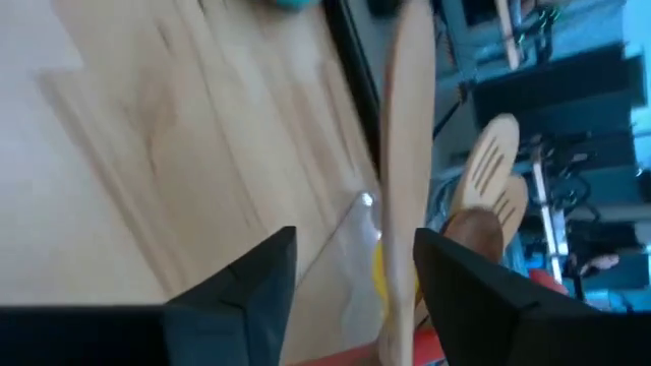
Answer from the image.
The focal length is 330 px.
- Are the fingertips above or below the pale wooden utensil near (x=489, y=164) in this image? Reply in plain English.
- In the image, the fingertips are below the pale wooden utensil near (x=489, y=164).
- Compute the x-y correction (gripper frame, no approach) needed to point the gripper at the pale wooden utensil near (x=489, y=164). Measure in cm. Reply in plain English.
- The in-plane displacement from the gripper axis to the pale wooden utensil near (x=489, y=164) amounts to 12 centimeters right and 2 centimeters down.
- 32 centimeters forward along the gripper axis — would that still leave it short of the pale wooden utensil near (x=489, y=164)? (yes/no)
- No.
